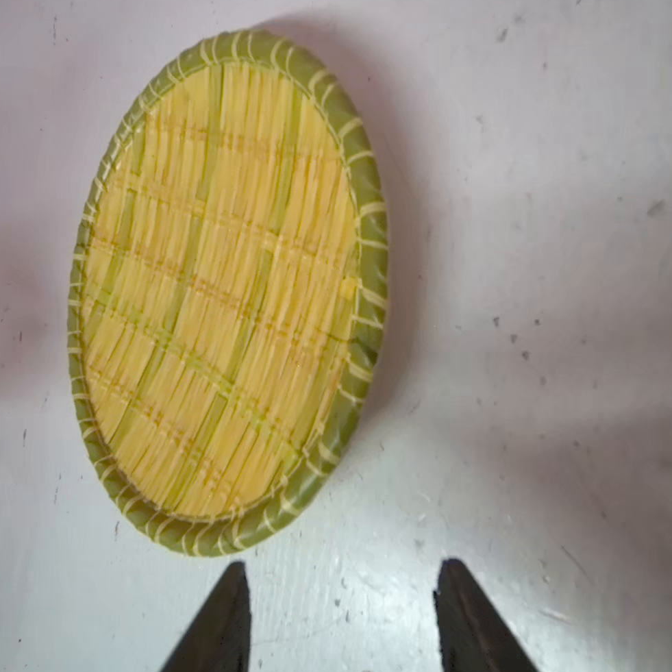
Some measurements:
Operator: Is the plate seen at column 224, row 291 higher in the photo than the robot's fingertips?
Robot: yes
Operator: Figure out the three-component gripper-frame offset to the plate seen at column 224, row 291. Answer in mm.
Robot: left 53 mm, up 15 mm and forward 111 mm
